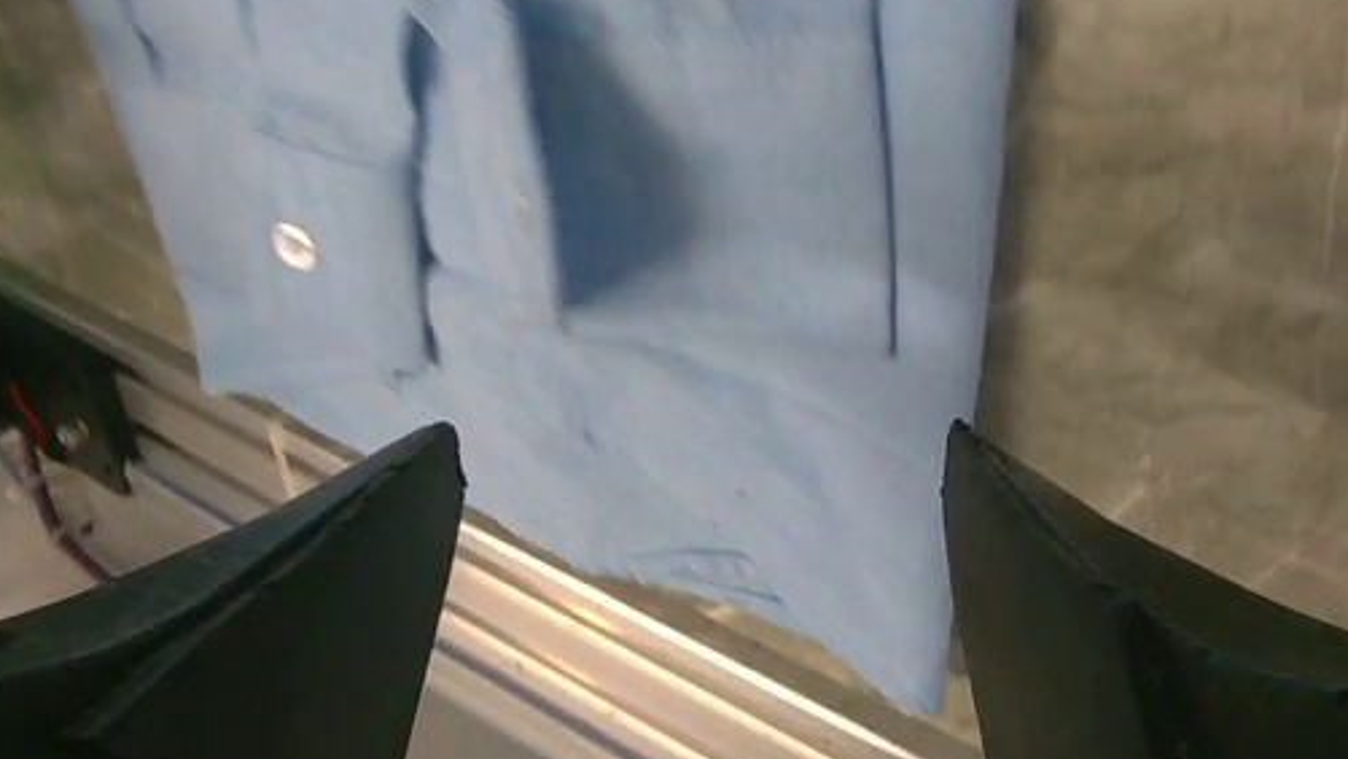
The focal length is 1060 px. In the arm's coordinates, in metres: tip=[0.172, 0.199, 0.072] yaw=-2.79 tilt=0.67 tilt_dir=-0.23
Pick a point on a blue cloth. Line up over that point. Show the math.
Blue cloth: at (590, 1)
Where the gripper would land: (862, 308)
Gap right in the image ~ -0.046 m
Gap up in the image ~ 0.050 m
Image right, in the arm's axes = (cos(yaw), sin(yaw)) = (cos(-2.79), sin(-2.79)) = (-0.939, -0.344)
Image up, in the arm's axes = (-sin(yaw), cos(yaw)) = (0.344, -0.939)
Move = gap right * image right + gap up * image up = -0.046 * (-0.939, -0.344) + 0.050 * (0.344, -0.939) = (0.060, -0.031) m
Goal = tip + move = (0.172, 0.199) + (0.060, -0.031) = (0.232, 0.168) m
Distance to move = sqrt(0.060**2 + (-0.031)**2) = 0.068 m
Lined up before the move (within 0.02 m)? 0.068 >= 0.02, so no
